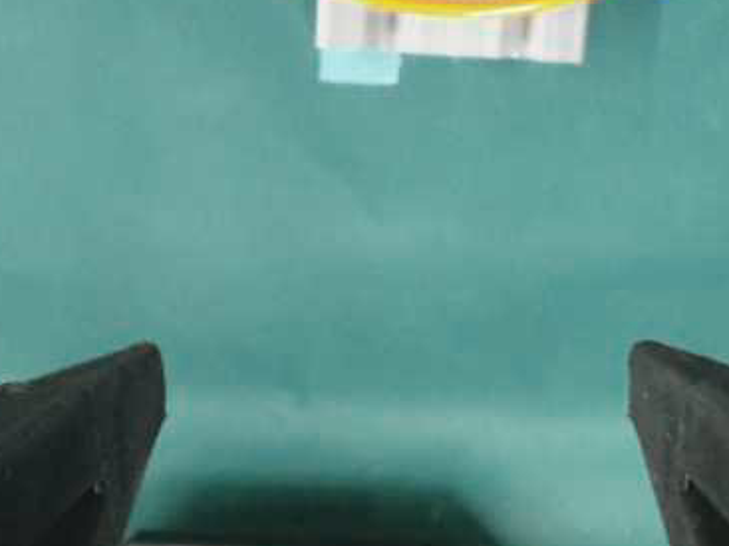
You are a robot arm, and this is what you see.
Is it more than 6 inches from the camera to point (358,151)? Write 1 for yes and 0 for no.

1

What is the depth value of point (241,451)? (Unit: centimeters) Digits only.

35.4

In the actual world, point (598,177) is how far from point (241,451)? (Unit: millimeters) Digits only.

122

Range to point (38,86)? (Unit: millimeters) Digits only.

324

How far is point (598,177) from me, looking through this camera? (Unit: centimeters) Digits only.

33.7

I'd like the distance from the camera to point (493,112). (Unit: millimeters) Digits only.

331

